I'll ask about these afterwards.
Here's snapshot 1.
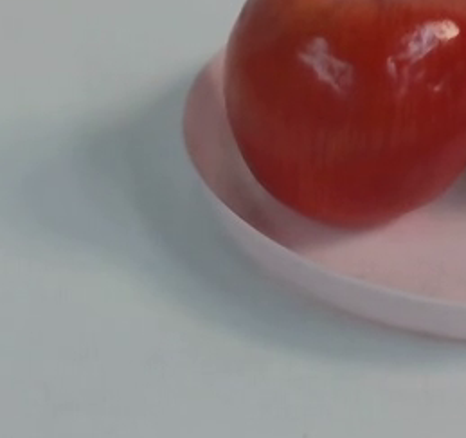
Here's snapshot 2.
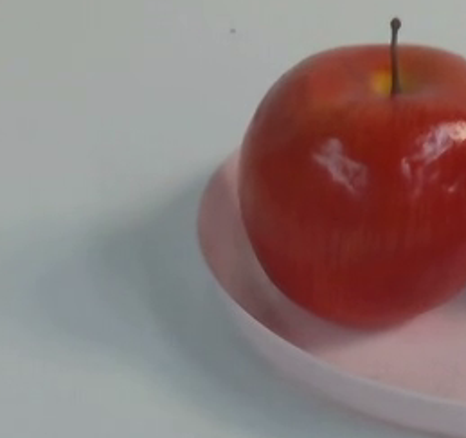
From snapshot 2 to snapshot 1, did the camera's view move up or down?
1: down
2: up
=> 1
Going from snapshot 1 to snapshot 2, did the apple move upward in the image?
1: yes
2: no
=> 2
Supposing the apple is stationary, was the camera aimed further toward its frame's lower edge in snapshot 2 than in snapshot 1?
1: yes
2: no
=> 2
